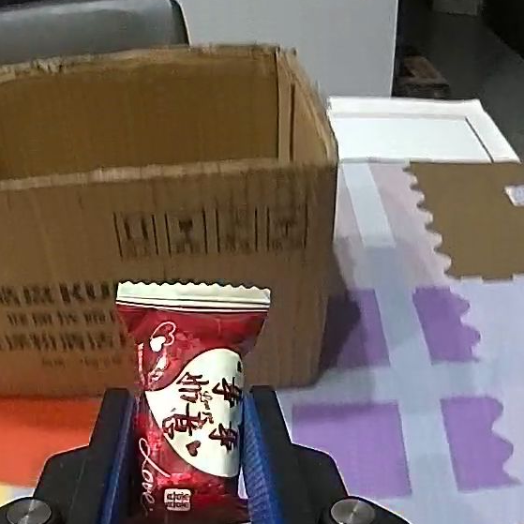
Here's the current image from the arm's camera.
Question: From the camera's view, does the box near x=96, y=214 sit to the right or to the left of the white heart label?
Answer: left

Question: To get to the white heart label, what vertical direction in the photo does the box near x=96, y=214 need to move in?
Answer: down

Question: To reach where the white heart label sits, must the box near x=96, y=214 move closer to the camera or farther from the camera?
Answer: closer

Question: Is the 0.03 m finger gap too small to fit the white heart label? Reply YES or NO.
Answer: NO

